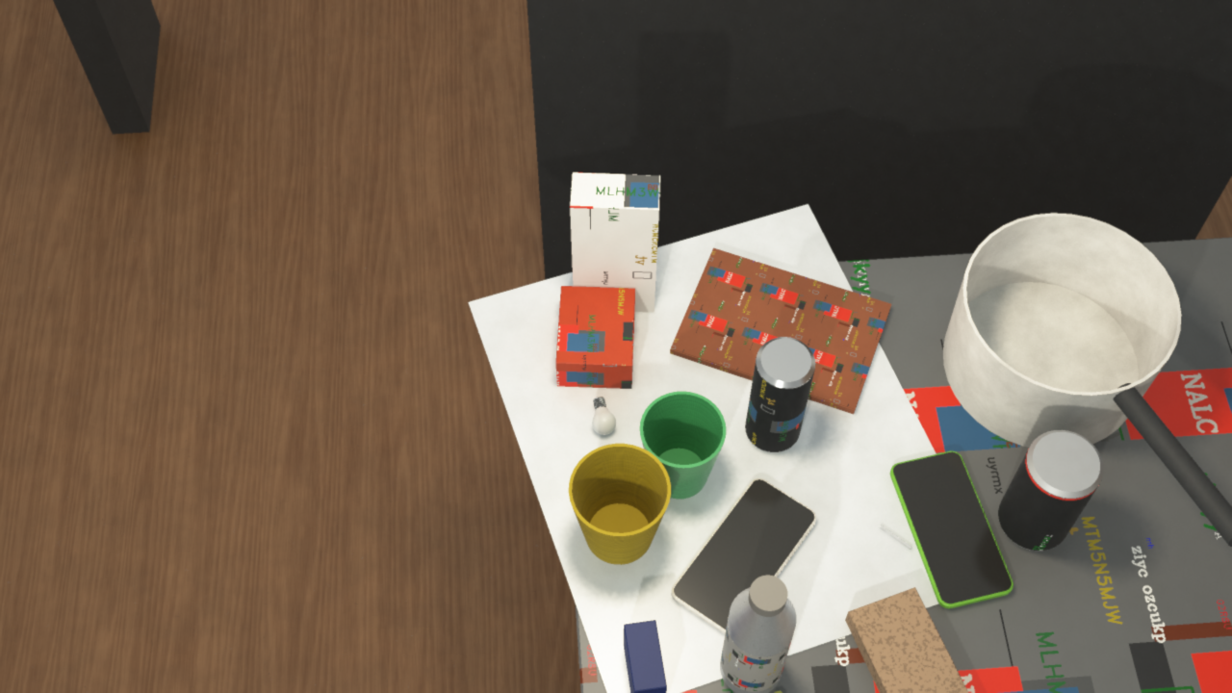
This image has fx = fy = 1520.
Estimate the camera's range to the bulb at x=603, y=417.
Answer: 4.7 ft.
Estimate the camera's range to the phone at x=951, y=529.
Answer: 4.6 ft.
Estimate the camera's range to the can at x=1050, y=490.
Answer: 4.3 ft.
